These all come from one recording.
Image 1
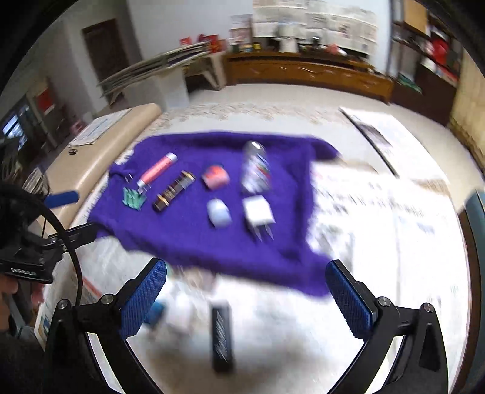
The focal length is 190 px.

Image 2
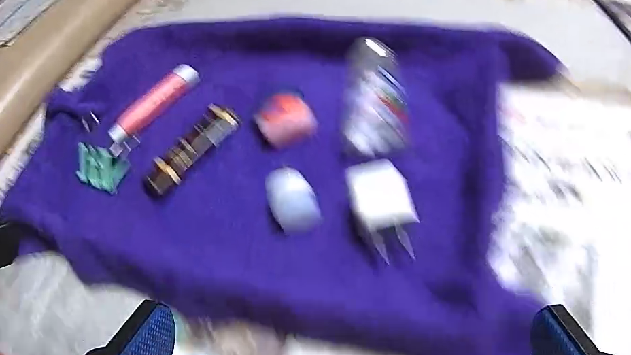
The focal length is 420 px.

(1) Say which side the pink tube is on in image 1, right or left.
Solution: Left
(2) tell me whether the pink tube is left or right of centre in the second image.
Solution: Left
